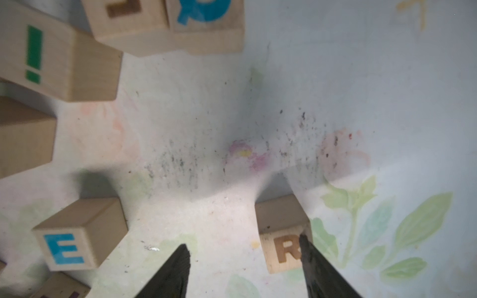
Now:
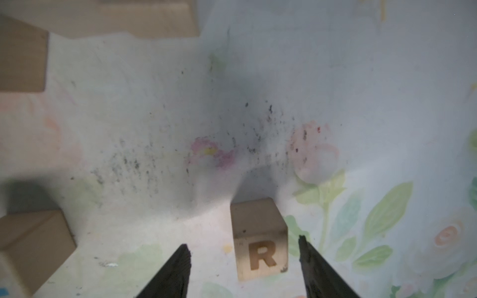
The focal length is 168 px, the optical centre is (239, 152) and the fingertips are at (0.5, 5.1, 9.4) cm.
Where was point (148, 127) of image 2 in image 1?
[193, 130]
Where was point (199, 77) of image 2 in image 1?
[240, 87]
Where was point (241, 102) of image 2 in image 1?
[276, 109]
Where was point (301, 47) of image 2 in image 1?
[336, 57]
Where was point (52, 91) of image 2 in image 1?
[121, 100]
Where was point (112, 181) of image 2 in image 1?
[161, 176]
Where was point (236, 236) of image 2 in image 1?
[261, 232]
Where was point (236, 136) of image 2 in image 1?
[269, 140]
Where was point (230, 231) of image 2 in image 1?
[256, 228]
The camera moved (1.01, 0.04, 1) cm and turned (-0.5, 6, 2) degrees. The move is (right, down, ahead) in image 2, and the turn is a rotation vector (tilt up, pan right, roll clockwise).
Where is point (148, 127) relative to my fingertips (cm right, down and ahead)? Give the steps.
In image 1: (193, 130)
Lens distortion: small
Corrected for the turn = (193, 130) rotated by (0.5, -6, -2) degrees = (173, 130)
Parallax in x = 173 − 148 = 25 px
Pixels from centre = 173 − 239 = -66 px
Depth = (focal length × move right − pixels from centre × move ahead) ÷ parallax = (168 × 1.01 − (-66) × 1) ÷ 25 = (169.68 − (-66)) ÷ 25 = 235.68 ÷ 25 = 9.4 cm
Right of the camera = (x − centre x) × depth ÷ focal length = (148 − 239) × 9.4 ÷ 168 = -5.1 cm
Down from the camera = (y − centre y) × depth ÷ focal length = (127 − 152) × 9.4 ÷ 168 = -1.4 cm
Offset = (right, down, depth) − fingertips = (-5.1, -1.4, 9.4) − (0.5, 5.1, 9.4) = (-5.6, -6.5, 0.0) cm
Would closing now pinch that exact spot? no
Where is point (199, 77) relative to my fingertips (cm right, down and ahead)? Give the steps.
In image 1: (240, 87)
Lens distortion: small
Corrected for the turn = (240, 87) rotated by (0.5, -6, -2) degrees = (220, 85)
Parallax in x = 220 − 199 = 21 px
Pixels from centre = 220 − 239 = -19 px
Depth = (focal length × move right − pixels from centre × move ahead) ÷ parallax = (168 × 1.01 − (-19) × 1) ÷ 21 = (169.68 − (-19)) ÷ 21 = 188.68 ÷ 21 = 9.0 cm
Right of the camera ≈ -2.1 cm
Down from the camera ≈ -3.7 cm
Offset = (right, down, depth) − fingertips = (-2.1, -3.7, 9.0) − (0.5, 5.1, 9.4) = (-2.6, -8.8, -0.4) cm
Would closing now pinch that exact spot? no
